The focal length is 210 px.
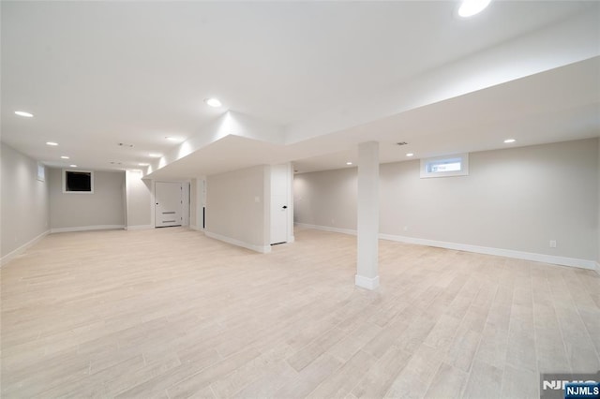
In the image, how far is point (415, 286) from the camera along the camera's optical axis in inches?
125

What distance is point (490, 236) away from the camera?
15.9 feet

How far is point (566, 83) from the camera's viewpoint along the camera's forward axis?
156 centimetres

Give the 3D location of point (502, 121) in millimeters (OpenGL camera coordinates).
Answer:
(2884, 1118, -3043)

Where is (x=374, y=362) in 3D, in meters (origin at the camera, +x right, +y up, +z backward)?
(0.60, -1.31, -1.71)

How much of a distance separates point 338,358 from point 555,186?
18.0 ft

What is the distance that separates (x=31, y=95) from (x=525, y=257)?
27.0 feet

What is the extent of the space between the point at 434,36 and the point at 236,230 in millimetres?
5783

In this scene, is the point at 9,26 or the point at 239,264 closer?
the point at 9,26

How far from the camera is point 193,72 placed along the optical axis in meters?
1.92

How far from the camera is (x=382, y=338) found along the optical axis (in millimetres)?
2006

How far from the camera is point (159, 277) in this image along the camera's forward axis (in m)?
3.50

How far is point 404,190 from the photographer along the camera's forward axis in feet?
20.7

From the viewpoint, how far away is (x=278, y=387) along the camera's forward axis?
1.49 meters

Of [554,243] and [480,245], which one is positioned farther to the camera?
[480,245]

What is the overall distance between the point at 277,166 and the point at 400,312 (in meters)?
4.58

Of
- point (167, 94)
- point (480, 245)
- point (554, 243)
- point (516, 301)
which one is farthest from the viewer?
point (480, 245)

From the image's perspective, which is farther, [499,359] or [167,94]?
[167,94]

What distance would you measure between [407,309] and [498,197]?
4.10m

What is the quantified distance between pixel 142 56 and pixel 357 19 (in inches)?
65.3

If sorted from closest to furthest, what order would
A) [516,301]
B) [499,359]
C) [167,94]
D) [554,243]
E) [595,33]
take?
[595,33] < [499,359] < [167,94] < [516,301] < [554,243]

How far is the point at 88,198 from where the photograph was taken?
8.55 meters

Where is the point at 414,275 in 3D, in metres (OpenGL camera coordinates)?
(1.93, -1.28, -3.58)
